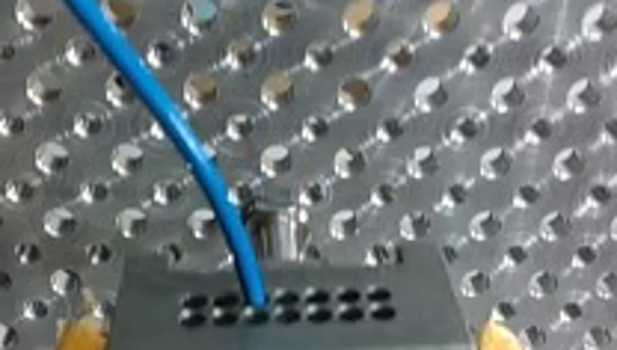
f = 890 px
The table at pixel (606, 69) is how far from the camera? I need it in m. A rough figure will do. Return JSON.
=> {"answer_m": 0.24}
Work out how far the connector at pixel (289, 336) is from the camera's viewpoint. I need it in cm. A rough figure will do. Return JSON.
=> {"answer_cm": 11}
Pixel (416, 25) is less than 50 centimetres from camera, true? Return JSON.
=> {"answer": true}
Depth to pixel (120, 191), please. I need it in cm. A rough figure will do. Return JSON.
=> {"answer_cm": 25}
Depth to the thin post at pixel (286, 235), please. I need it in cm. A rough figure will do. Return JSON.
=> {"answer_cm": 25}
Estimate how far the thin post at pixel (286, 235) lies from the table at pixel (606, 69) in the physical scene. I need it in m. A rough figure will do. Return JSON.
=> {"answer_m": 0.09}
